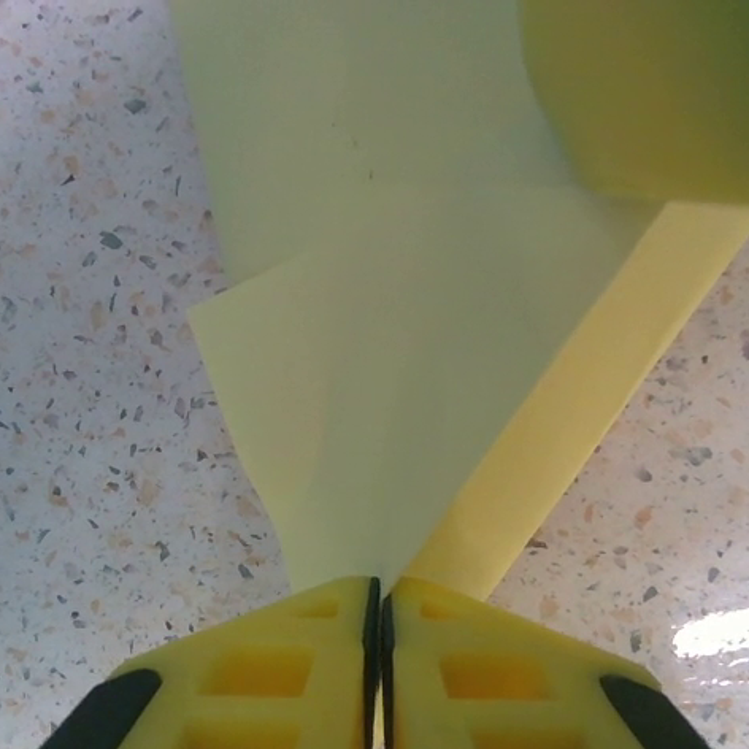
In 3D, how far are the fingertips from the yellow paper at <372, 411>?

That's about 33 mm.

